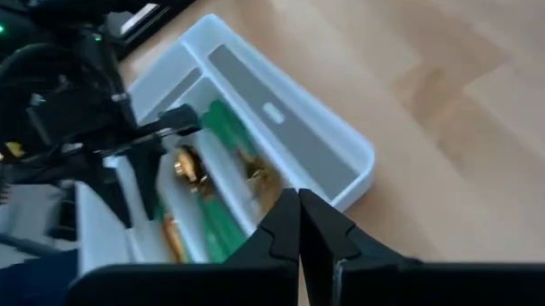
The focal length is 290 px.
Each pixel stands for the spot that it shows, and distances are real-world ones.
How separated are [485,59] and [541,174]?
116mm

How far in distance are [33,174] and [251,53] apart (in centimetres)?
25.8

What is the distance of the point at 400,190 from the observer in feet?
0.80

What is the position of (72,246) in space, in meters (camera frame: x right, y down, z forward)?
(-0.276, 0.129, 0.403)

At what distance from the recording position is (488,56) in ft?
0.85

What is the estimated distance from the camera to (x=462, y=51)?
0.906ft

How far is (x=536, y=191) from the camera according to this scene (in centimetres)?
19.9

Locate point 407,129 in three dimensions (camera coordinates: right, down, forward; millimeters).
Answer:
(124, -22, 267)

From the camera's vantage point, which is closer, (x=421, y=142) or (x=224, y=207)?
(x=421, y=142)

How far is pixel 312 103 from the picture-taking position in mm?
264

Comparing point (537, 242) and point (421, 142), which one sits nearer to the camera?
point (537, 242)

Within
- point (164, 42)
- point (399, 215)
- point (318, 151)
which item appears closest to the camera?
point (399, 215)

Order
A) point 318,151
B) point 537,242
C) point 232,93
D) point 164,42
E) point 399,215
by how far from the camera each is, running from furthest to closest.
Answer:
point 164,42
point 232,93
point 318,151
point 399,215
point 537,242

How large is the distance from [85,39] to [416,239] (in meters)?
0.34

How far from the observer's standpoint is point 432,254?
212 millimetres

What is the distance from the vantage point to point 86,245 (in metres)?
0.34

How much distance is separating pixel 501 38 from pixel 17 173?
0.46m

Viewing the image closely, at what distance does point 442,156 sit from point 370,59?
5.59 inches

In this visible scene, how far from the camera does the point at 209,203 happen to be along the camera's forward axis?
31.0cm

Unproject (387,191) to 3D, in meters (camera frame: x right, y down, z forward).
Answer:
(0.098, 0.033, 0.249)

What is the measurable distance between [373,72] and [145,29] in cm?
57.3

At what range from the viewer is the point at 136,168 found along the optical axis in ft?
0.95

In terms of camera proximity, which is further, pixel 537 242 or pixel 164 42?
pixel 164 42
